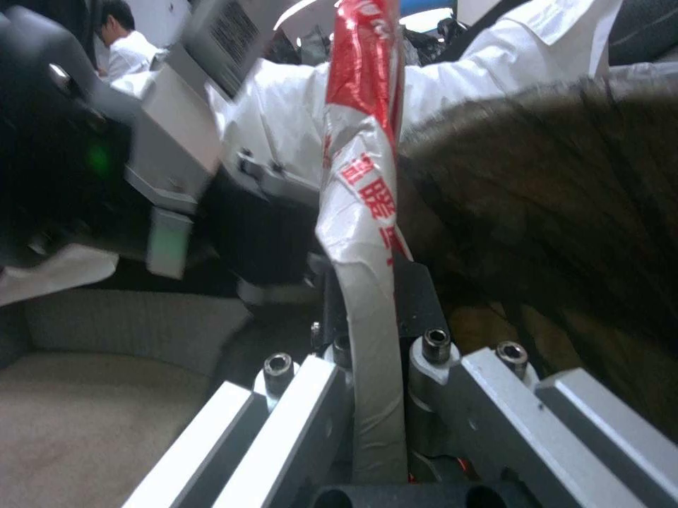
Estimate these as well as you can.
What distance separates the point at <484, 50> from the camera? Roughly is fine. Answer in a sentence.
The point at <484, 50> is at a depth of 434 mm.
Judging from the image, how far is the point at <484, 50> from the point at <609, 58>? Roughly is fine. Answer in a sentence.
The distance of the point at <484, 50> from the point at <609, 58> is about 191 mm.
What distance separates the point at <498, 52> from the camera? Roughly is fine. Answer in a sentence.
Measured from the camera, the point at <498, 52> is 421 mm away.
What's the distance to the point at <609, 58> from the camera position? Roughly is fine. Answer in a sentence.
The z-distance from the camera to the point at <609, 58> is 468 mm.
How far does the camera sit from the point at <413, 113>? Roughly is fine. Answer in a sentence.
The distance from the camera to the point at <413, 113> is 453 mm.
